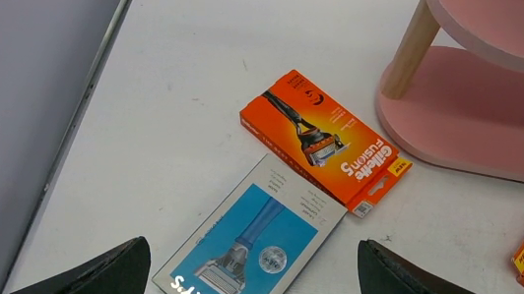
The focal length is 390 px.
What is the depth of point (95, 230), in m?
0.44
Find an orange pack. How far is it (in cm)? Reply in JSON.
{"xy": [299, 122], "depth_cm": 47.2}
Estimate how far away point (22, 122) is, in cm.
45.3
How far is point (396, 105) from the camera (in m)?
0.48
